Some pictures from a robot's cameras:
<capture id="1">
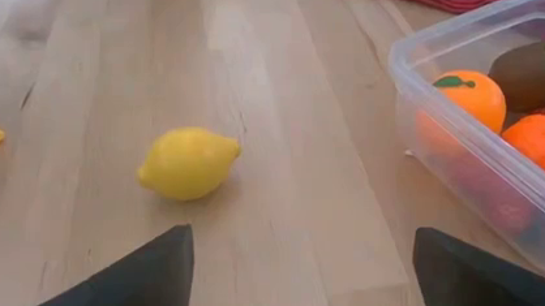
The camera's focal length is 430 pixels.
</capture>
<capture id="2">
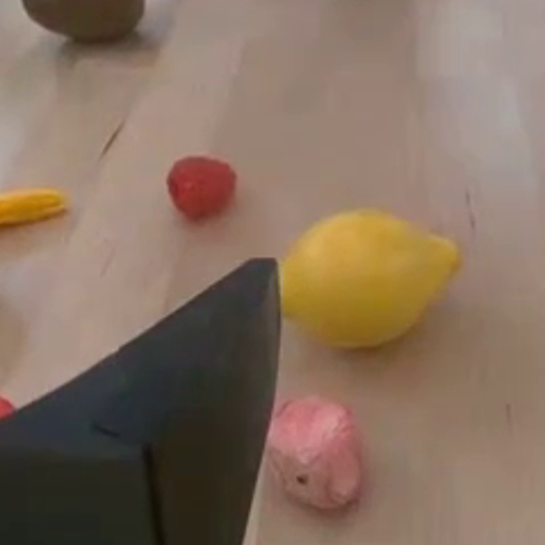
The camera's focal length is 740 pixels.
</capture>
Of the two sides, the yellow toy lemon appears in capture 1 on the left.
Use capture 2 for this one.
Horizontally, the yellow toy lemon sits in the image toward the right.
